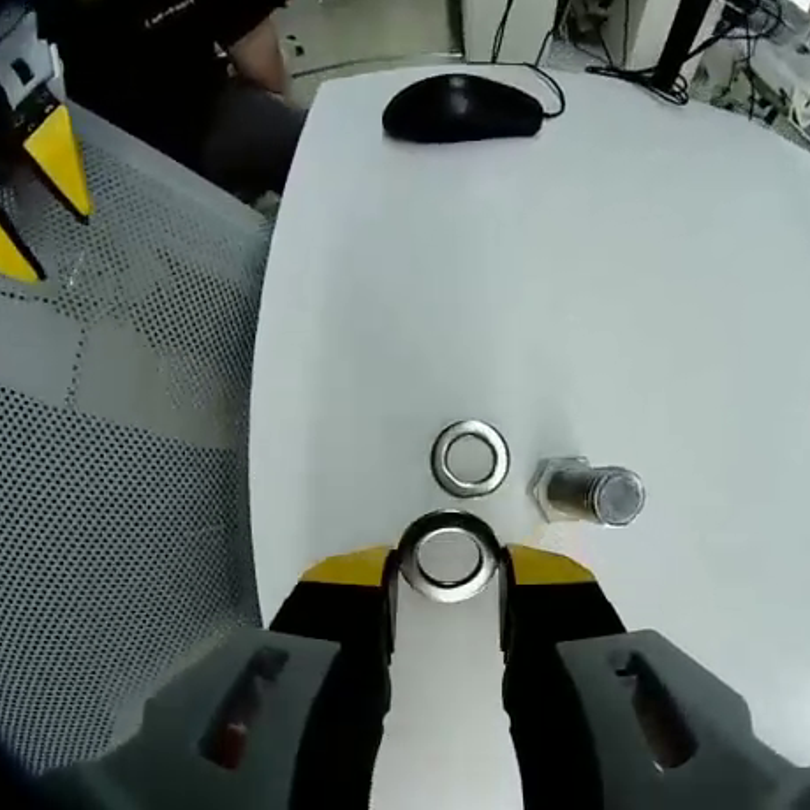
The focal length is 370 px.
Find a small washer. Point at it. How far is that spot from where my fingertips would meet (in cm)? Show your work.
Where the fingertips would meet: pixel (459, 539), depth ≈ 12.8 cm
Small washer: pixel (478, 430), depth ≈ 17.1 cm
Ahead = object depth − fingertip depth = 17.1 − 12.8 = 4.3 cm
Right of the fingertips ≈ 1.2 cm
Down from the fingertips ≈ -3.6 cm
Total distance = √(ahead² + right² + down²) = √(4.3² + 1.2² + (-3.6)²) = 5.7 cm
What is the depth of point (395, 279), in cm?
19.4
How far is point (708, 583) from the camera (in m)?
0.14
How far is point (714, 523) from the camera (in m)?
0.15
